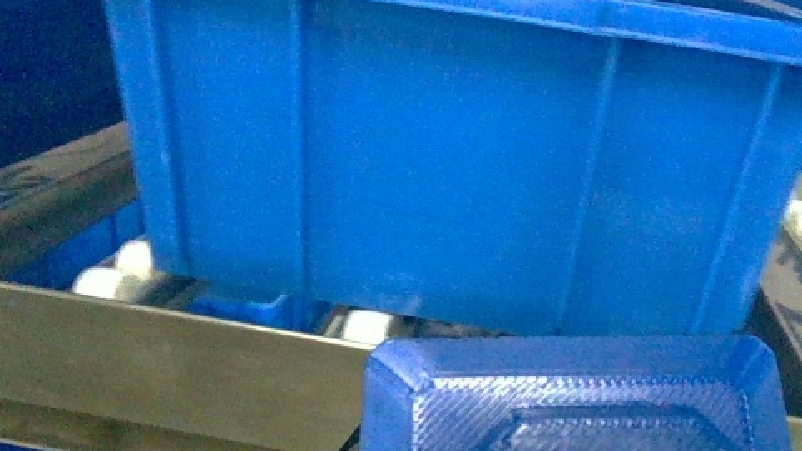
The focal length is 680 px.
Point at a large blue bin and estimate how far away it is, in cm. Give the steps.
Position in the image: (503, 142)
Edge pixels: (124, 95), (795, 177)
Span in pixels = sqrt((795 - 124)^2 + (177 - 95)^2) = 676 px
True span: about 30.2 cm
Depth = focal length * true span / span in pixels = 680 * 30.2 / 676 = 30.4 cm
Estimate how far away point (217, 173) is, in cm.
32.3
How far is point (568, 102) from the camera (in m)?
0.284
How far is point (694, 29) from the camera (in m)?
0.257
